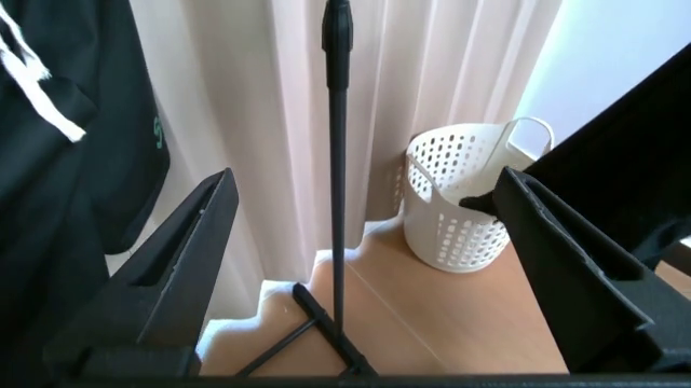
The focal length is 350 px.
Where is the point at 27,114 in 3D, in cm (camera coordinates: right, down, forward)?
(-21.2, -5.3, 23.9)

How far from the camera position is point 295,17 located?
23.69 inches

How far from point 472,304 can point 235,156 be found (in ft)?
2.584

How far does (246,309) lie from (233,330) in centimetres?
9.1

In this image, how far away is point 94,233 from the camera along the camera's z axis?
32.6cm

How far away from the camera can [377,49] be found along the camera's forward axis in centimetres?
68.4

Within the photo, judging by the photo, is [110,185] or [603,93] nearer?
[110,185]

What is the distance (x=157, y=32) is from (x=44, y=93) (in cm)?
25.3

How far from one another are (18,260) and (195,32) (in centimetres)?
40.3

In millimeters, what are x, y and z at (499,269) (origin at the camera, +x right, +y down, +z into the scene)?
(505, 243, 1116)

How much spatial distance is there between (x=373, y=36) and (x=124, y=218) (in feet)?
1.706

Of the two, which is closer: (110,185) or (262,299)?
(110,185)

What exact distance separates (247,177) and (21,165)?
1.706 ft

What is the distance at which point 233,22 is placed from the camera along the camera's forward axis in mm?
518

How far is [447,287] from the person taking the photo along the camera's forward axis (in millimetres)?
1073

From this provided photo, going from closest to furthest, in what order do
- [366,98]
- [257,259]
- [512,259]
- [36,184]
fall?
[36,184]
[366,98]
[257,259]
[512,259]

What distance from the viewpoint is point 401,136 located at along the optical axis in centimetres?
97.2

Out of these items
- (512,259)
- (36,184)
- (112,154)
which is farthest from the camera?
(512,259)

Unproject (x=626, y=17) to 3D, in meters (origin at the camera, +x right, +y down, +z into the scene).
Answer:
(0.795, -0.488, 0.969)

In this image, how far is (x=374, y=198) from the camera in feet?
3.705

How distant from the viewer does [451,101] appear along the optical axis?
1054mm

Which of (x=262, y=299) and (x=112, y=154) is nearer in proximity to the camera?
(x=112, y=154)

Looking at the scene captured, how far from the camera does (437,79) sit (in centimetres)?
95.8
